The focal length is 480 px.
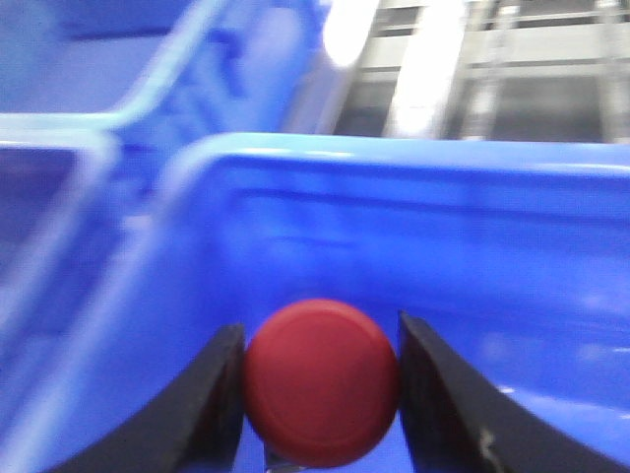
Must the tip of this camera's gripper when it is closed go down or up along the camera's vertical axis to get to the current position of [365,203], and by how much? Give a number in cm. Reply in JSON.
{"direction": "up", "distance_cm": 4.4}

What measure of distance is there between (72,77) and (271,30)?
1.091ft

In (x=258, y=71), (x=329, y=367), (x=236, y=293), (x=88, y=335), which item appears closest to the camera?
(x=329, y=367)

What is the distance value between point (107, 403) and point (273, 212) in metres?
0.133

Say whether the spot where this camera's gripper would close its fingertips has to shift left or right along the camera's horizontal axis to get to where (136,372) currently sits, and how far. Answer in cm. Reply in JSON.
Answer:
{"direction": "left", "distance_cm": 8.3}

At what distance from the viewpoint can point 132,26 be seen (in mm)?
630

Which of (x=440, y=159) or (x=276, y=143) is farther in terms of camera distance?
(x=276, y=143)

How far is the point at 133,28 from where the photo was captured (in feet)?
2.070

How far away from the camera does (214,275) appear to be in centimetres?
27.7

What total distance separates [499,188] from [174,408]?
173mm

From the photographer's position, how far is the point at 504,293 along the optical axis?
286 mm

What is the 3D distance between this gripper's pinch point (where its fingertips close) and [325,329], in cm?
1.4

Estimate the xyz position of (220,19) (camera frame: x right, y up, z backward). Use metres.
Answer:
(-0.075, 0.156, -0.366)

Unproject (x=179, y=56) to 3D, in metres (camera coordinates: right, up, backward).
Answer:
(-0.096, 0.116, -0.333)

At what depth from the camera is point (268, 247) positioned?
0.323m

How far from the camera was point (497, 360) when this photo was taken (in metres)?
0.297

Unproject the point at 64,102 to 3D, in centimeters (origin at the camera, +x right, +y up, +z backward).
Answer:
(-30.7, 14.9, -58.7)

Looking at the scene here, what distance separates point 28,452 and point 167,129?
0.715 feet

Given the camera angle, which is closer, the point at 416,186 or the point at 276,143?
the point at 416,186

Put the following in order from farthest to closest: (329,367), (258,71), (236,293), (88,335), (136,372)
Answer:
1. (258,71)
2. (236,293)
3. (136,372)
4. (88,335)
5. (329,367)

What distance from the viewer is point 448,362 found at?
0.091 m

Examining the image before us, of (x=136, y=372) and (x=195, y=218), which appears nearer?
(x=136, y=372)

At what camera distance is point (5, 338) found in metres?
0.241

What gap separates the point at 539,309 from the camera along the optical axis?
290 mm

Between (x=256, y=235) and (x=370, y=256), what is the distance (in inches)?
2.92

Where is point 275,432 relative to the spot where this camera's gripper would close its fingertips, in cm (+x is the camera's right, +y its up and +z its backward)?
(-1.0, -1.0, 1.8)

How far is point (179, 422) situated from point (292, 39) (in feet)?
1.456
